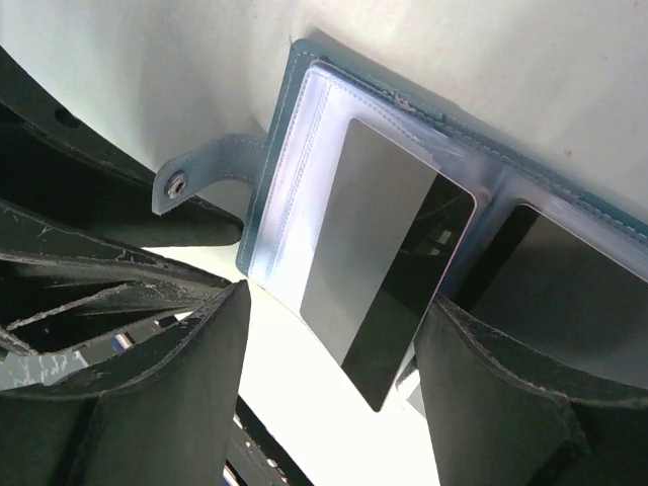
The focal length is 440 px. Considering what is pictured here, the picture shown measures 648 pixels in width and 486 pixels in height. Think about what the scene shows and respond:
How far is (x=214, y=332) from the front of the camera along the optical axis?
106mm

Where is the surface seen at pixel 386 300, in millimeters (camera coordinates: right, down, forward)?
(21, 19, 146)

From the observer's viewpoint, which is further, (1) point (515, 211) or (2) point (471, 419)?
(1) point (515, 211)

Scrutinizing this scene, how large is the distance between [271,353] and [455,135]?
13.8cm

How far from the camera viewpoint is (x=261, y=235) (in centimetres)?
18.3

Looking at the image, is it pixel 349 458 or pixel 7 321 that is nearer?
pixel 7 321

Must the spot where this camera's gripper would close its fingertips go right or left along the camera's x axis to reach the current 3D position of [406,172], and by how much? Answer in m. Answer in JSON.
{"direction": "right", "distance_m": 0.023}

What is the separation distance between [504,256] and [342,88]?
0.072m

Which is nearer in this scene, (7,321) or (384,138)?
(384,138)

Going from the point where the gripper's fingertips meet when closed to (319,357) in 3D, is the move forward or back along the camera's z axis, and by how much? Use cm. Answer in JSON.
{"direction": "forward", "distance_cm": 4.7}

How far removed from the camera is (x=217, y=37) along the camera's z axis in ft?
0.564

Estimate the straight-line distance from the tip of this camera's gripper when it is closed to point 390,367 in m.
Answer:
0.033

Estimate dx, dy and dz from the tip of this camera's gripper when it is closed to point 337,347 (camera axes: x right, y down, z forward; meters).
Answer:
(0.003, 0.022, 0.014)

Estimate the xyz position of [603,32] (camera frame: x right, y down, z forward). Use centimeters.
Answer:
(6.7, -5.0, 10.2)

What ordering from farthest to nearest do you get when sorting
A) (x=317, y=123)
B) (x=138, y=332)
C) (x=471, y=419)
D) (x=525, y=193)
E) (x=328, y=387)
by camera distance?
(x=138, y=332)
(x=328, y=387)
(x=317, y=123)
(x=525, y=193)
(x=471, y=419)

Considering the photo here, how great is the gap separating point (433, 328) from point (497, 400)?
0.149 ft

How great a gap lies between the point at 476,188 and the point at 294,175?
67 mm

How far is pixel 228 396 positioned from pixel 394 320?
0.058 m

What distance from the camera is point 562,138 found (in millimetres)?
114

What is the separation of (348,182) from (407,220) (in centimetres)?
2.5

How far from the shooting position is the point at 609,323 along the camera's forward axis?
0.364ft

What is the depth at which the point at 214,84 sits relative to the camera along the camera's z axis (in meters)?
0.181

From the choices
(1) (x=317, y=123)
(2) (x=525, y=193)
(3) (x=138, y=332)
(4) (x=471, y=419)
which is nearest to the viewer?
(4) (x=471, y=419)

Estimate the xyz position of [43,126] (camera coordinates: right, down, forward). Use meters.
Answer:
(-0.099, -0.041, 0.155)

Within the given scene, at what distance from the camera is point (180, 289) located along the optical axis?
163mm

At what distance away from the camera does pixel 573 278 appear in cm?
11.4

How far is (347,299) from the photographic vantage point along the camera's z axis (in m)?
0.158
